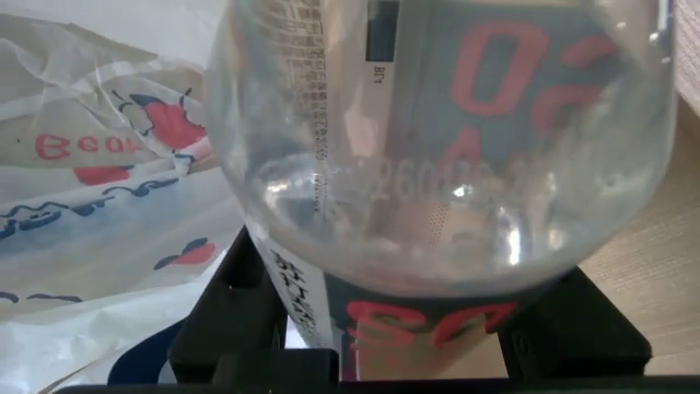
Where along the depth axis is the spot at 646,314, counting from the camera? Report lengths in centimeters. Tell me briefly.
Somewhere near 29.5 centimetres.
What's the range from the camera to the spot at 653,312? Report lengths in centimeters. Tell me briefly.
29.2 centimetres, roughly.
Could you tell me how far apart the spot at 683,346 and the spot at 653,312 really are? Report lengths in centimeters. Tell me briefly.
Roughly 3.2 centimetres in a straight line.
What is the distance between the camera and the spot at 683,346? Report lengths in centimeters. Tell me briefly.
Depth: 28.6 centimetres.
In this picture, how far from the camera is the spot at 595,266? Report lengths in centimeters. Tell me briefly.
Depth: 31.6 centimetres.
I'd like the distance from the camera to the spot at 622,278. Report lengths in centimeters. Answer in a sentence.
It's about 30.1 centimetres away.
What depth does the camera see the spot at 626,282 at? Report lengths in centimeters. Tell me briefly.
Approximately 30.0 centimetres.
